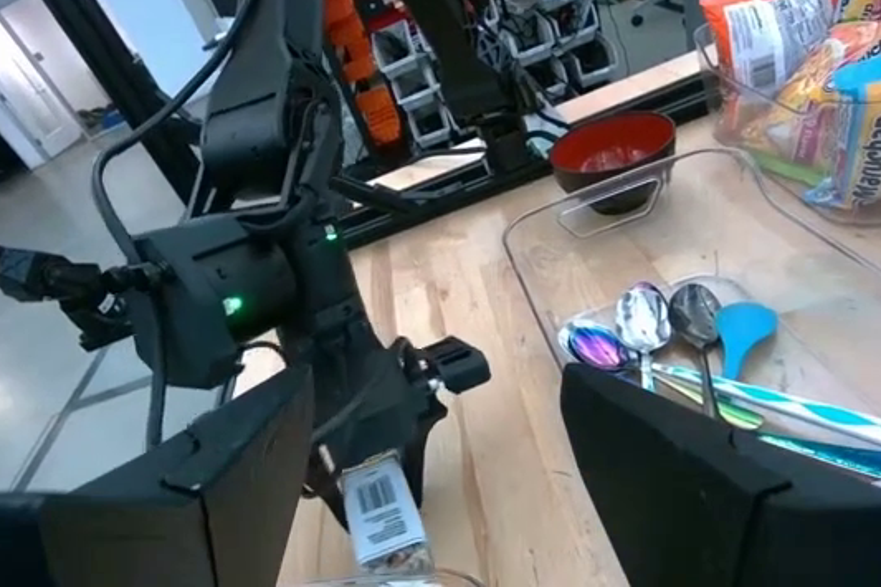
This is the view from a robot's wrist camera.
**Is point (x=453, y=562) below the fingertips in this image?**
yes

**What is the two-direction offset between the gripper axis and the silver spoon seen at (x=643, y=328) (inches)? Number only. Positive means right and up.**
6.8, -4.0

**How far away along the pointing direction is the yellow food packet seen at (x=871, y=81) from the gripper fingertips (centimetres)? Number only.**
26.3

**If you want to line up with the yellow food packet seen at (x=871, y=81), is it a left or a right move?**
right

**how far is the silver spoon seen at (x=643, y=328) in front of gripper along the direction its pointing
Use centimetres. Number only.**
25.0

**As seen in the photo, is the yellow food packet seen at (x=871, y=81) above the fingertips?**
yes

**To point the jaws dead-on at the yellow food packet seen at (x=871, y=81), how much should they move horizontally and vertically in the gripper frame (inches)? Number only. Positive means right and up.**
11.6, 2.5

